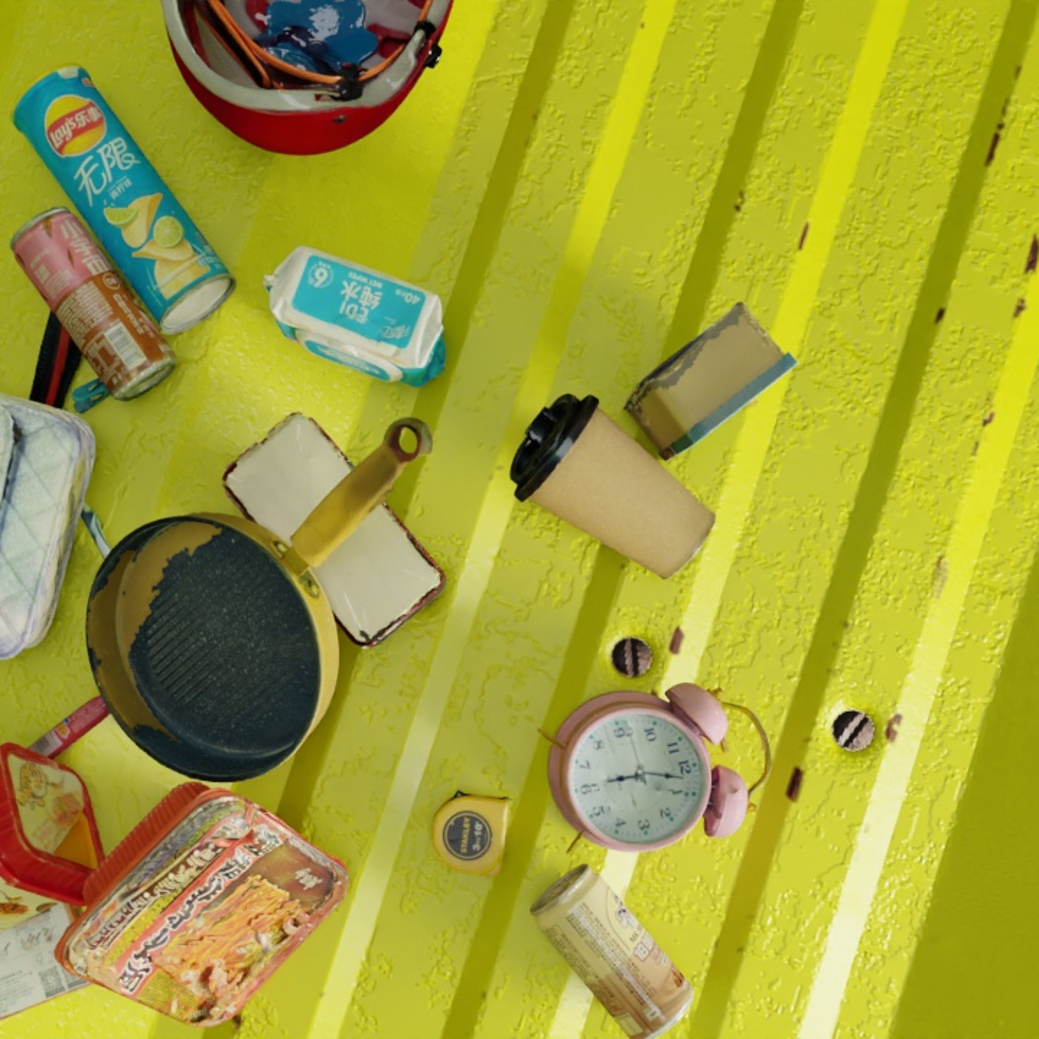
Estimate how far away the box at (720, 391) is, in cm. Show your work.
Opposite edges: (642, 432), (767, 333)
Real size across the view ≈ 10.9 cm
Size in the image = √((767 - 642)² + (432 - 333)²) = 159 px
Focal length ≈ 1320 px
Depth = focal length · real size / size in the image = 1320 · 10.9 / 159 = 90.5 cm
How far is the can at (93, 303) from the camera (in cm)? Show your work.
Opposite edges: (33, 218), (151, 389)
Real size across the view ≈ 15.8 cm
Size in the image = √((151 - 33)² + (389 - 218)²) = 208 px
Depth = focal length · real size / size in the image = 1320 · 15.8 / 208 = 100.3 cm
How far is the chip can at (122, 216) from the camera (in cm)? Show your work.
Opposite edges: (37, 80), (208, 317)
Real size across the view ≈ 22.4 cm
Size in the image = √((208 - 37)² + (317 - 80)²) = 292 px
Depth = focal length · real size / size in the image = 1320 · 22.4 / 292 = 101.3 cm
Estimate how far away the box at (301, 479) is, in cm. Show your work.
Opposite edges: (257, 442), (409, 619)
Real size across the view ≈ 17.0 cm
Size in the image = √((409 - 257)² + (619 - 442)²) = 233 px
Depth = focal length · real size / size in the image = 1320 · 17.0 / 233 = 96.3 cm
